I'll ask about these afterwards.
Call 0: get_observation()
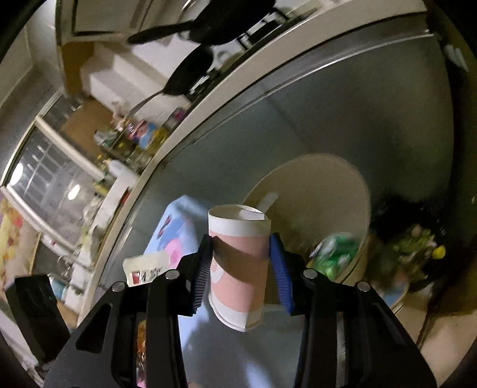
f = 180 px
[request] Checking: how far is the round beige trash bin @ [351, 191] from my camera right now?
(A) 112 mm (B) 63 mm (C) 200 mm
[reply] C
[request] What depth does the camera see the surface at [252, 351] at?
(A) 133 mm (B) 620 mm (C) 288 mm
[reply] A
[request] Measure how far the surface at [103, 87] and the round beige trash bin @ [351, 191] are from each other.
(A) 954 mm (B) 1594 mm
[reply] B
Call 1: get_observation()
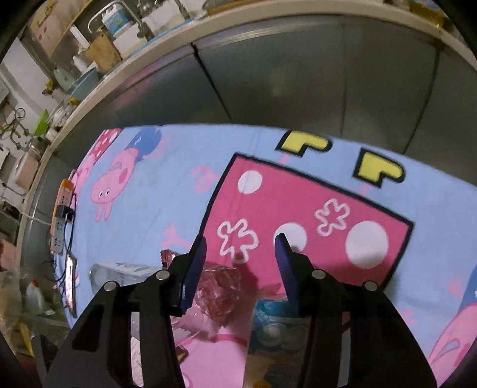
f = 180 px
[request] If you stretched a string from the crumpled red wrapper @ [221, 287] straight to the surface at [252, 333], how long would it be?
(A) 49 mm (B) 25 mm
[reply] A
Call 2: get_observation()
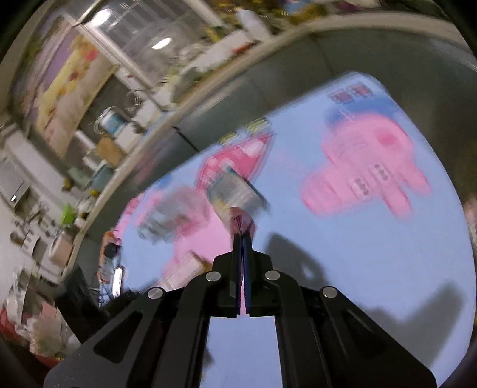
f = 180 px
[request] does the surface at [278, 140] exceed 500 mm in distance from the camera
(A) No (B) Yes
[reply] A
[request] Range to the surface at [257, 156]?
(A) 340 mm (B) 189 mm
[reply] A
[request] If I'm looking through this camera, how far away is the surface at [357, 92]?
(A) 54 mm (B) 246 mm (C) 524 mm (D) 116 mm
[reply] B
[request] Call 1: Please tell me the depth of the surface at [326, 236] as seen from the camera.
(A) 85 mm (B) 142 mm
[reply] B
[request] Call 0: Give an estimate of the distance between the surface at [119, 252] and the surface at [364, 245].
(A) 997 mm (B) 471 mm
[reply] A
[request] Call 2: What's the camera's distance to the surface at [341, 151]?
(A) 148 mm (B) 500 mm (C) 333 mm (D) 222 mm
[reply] D
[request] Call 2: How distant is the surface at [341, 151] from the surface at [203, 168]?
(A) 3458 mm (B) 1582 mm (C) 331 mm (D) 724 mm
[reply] C
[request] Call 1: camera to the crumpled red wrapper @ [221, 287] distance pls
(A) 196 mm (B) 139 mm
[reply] B
